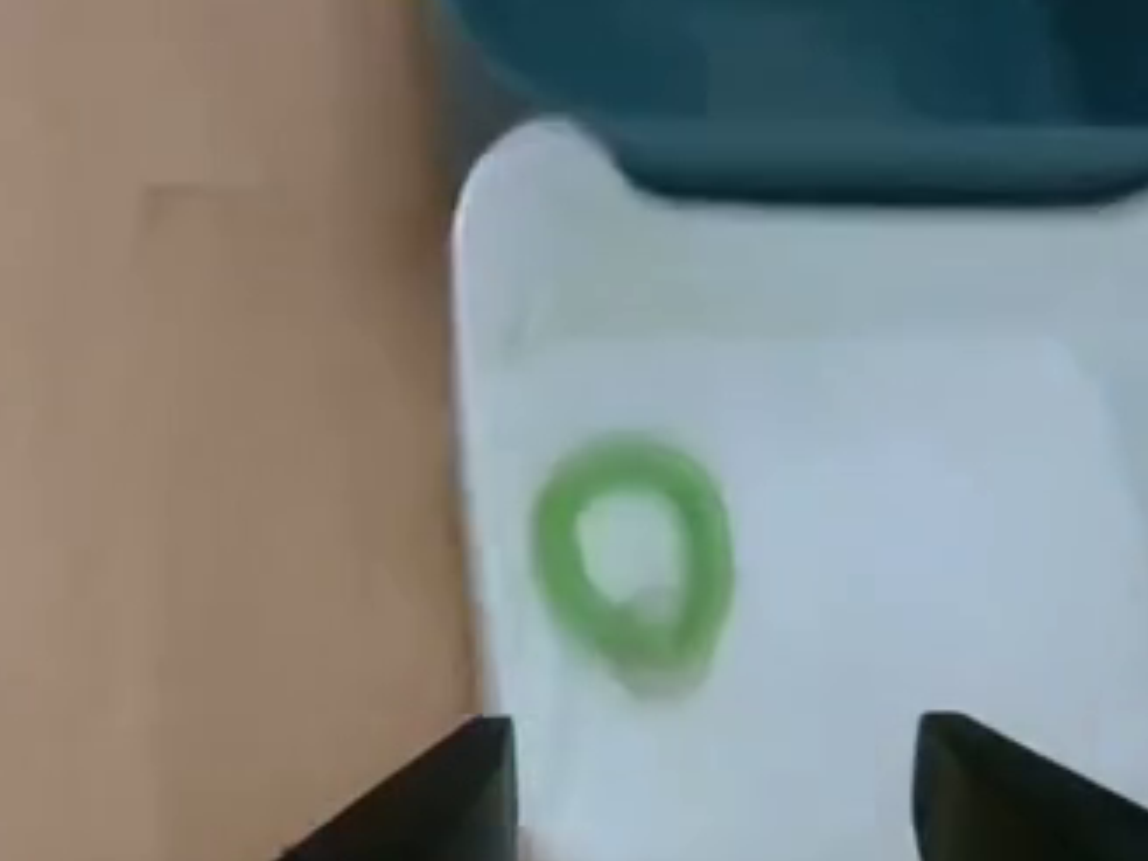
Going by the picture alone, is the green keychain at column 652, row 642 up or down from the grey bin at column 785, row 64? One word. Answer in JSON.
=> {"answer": "down"}
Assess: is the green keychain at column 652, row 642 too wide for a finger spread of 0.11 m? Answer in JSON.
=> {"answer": false}
